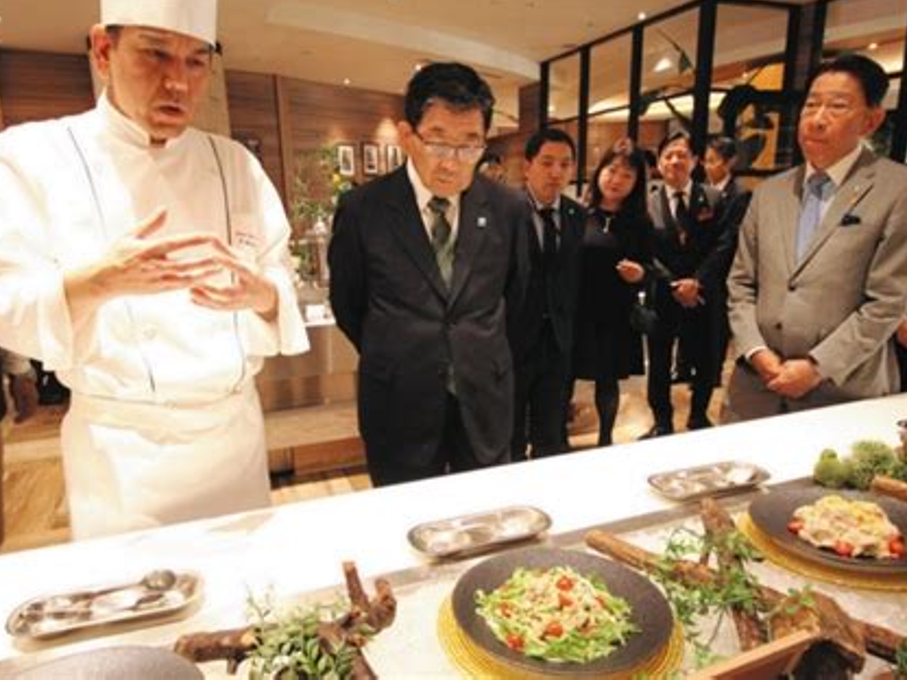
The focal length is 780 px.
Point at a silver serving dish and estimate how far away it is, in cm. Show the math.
Position in the image: (105, 604)
Edge pixels: (7, 624), (201, 585)
Apparent span = √((201 - 7)² + (624 - 585)²) = 198 px
Physical span ≈ 24.0 cm
Depth = focal length · physical span / apparent span = 780 · 24.0 / 198 = 94.5 cm
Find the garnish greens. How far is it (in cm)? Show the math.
Position in the image: (557, 615)
Edge pixels: (476, 602), (637, 628)
Apparent span = √((637 - 476)² + (628 - 602)²) = 163 px
Physical span ≈ 19.1 cm
Depth = focal length · physical span / apparent span = 780 · 19.1 / 163 = 91.4 cm
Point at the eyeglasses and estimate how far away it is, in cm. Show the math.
Position in the image: (452, 151)
Edge pixels: (419, 140), (482, 153)
Apparent span = √((482 - 419)² + (153 - 140)²) = 64 px
Physical span ≈ 13.0 cm
Depth = focal length · physical span / apparent span = 780 · 13.0 / 64 = 158.4 cm
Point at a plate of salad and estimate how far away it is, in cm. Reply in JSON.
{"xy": [851, 528], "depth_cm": 109.1}
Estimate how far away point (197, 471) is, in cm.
129.4
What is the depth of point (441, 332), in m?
1.634
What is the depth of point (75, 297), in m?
1.068
